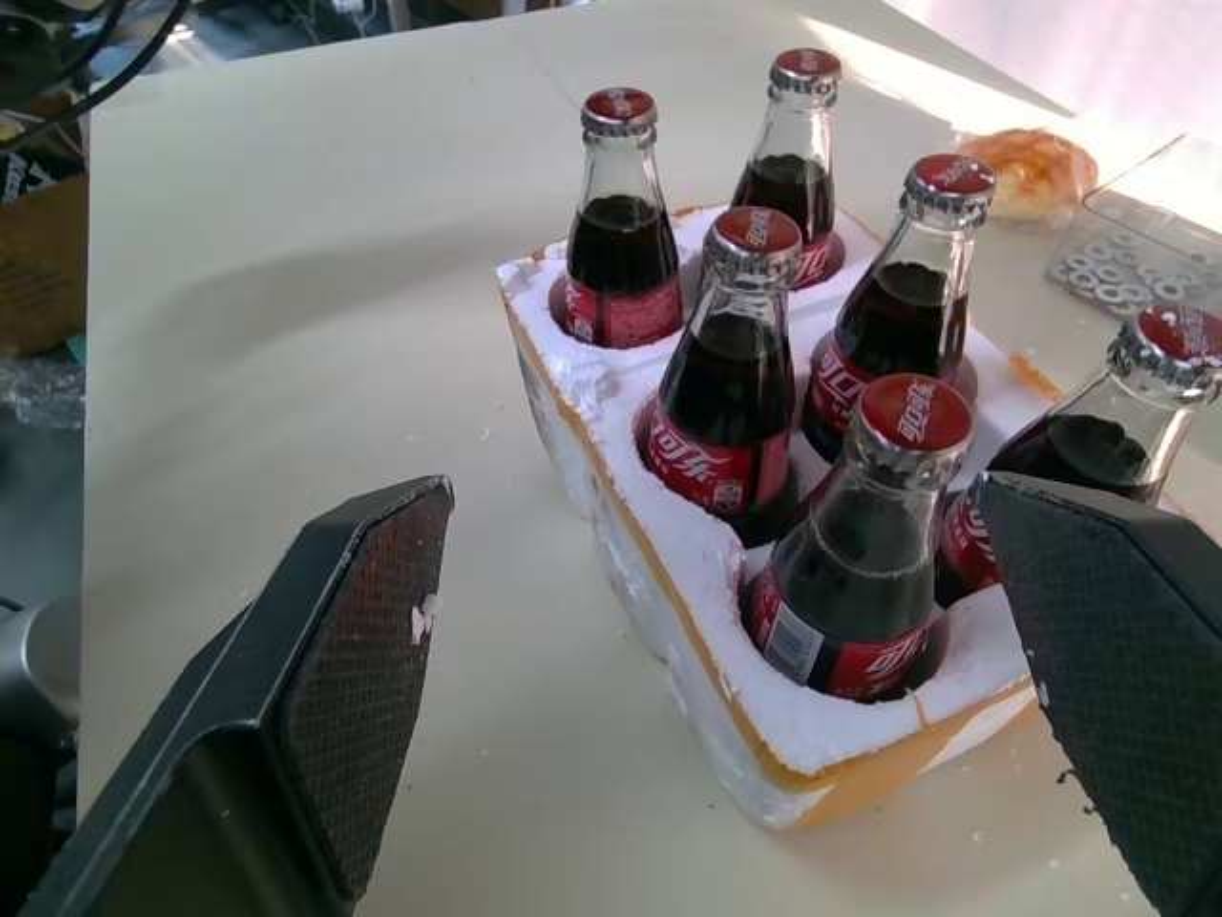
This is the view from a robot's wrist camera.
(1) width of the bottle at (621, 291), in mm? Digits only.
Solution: 36
